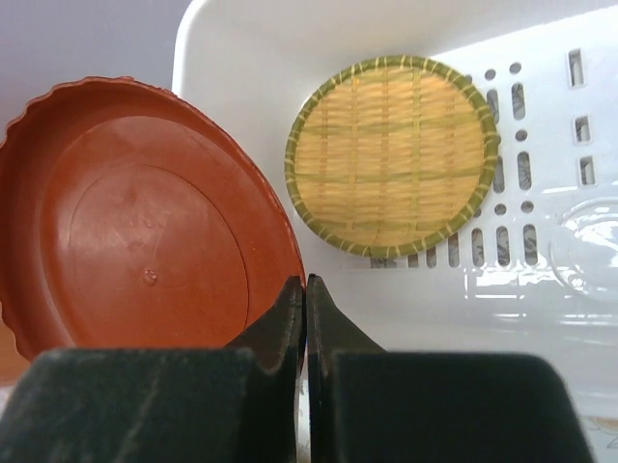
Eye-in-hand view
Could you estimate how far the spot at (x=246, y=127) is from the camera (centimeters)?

It's 33 cm away.

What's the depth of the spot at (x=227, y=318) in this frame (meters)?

The spot at (x=227, y=318) sits about 0.16 m away.

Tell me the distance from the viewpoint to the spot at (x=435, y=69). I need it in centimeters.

I'd estimate 32 cm.

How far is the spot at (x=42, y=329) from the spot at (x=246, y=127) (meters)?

Looks like 0.21 m.

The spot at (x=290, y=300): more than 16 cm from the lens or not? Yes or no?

no

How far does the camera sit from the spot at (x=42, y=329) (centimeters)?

Roughly 20 cm from the viewpoint.

